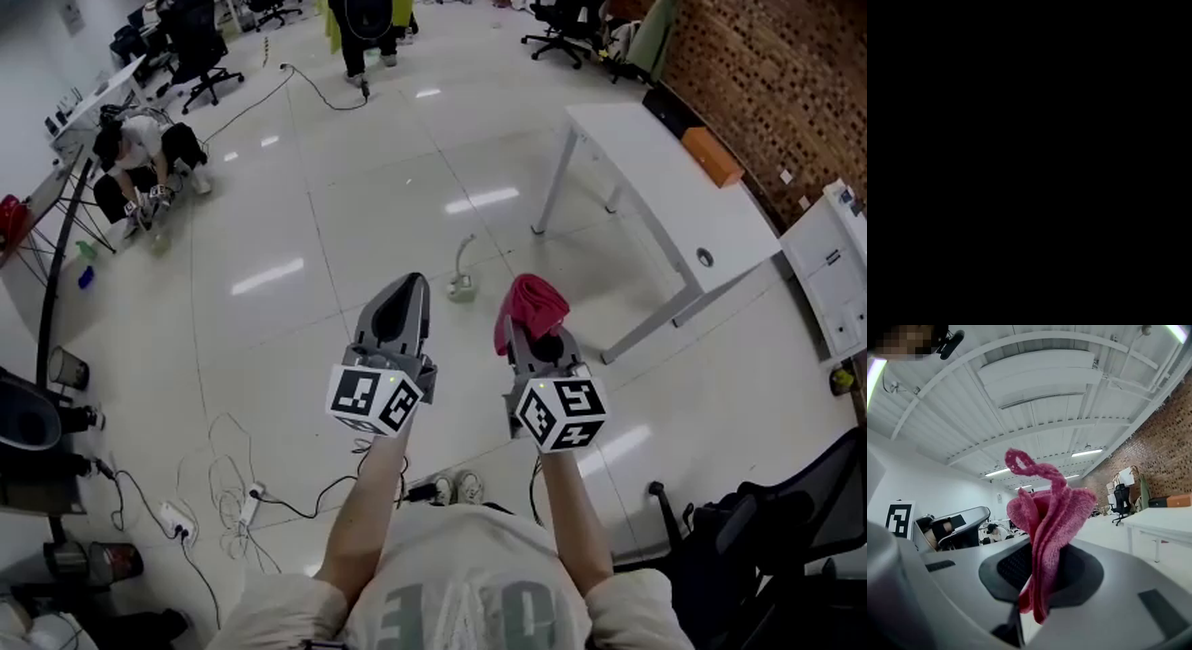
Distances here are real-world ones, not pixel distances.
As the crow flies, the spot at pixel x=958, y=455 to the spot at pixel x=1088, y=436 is fourteen feet.
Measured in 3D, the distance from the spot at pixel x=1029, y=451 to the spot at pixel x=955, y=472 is nine feet.
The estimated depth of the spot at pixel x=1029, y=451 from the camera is eleven feet.
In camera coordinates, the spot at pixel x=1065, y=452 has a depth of twelve feet.
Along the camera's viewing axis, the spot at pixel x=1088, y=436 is eight feet out.
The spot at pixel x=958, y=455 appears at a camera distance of eight feet.
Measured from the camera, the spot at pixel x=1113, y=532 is six feet away.
